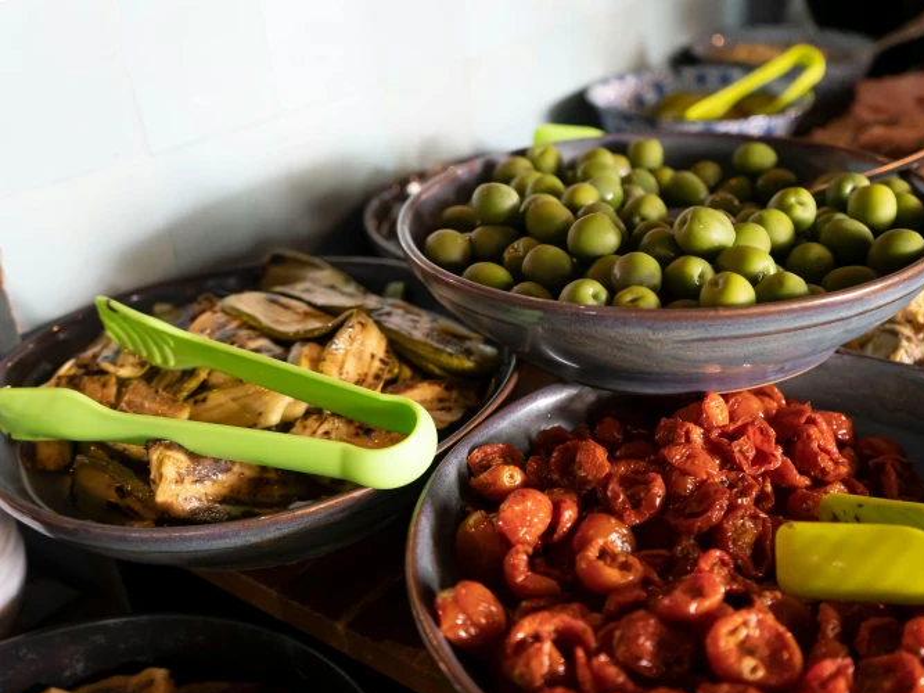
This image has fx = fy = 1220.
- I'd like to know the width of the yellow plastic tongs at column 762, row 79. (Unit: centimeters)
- That'd be about 3.7 cm.
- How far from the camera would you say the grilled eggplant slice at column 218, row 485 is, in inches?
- I'd say 22.1 in.
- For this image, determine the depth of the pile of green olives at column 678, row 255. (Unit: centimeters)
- Looks like 59.4 cm.
